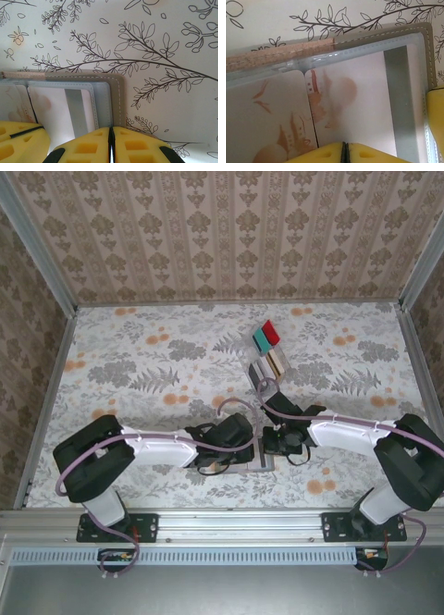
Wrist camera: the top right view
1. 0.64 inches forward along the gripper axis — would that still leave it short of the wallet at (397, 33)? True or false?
true
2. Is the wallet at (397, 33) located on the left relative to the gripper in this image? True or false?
false
